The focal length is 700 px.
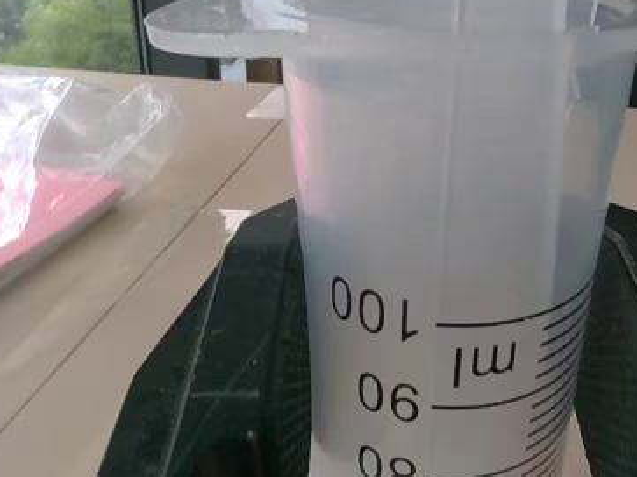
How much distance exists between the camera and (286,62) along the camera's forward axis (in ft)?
0.233

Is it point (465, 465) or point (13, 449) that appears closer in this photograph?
point (465, 465)

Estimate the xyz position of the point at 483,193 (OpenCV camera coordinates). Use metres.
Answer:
(0.015, -0.004, 0.064)

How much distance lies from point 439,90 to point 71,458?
201 mm

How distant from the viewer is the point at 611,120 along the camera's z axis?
6.6 cm

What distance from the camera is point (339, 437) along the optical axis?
8.3cm

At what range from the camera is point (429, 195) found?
65 millimetres

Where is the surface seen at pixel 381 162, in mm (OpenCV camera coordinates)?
(6, -7, 66)

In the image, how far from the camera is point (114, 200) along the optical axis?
14.37 inches

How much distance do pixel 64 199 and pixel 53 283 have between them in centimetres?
5.1

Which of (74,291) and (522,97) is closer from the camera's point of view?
(522,97)

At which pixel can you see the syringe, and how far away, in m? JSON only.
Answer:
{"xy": [444, 283], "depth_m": 0.068}

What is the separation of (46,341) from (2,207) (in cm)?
8.8

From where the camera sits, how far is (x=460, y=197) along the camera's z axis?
6.4 cm

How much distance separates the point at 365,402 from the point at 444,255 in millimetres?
21

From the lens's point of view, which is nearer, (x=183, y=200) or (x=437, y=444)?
(x=437, y=444)

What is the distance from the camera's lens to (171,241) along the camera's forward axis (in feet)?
1.129

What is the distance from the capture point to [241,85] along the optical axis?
0.577 m
